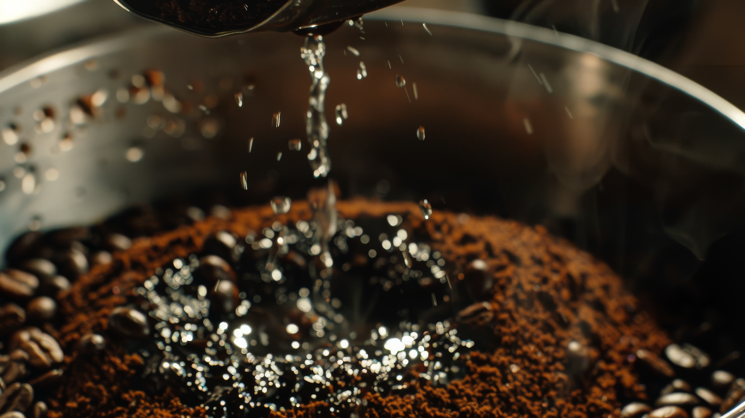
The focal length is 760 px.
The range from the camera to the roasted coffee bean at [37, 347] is 153 millimeters.
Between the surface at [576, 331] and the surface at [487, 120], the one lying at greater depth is the surface at [487, 120].
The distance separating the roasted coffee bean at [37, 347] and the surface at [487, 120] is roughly 112 millimeters.
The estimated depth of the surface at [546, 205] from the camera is 184 millimeters.
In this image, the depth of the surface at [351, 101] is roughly 190 millimeters.
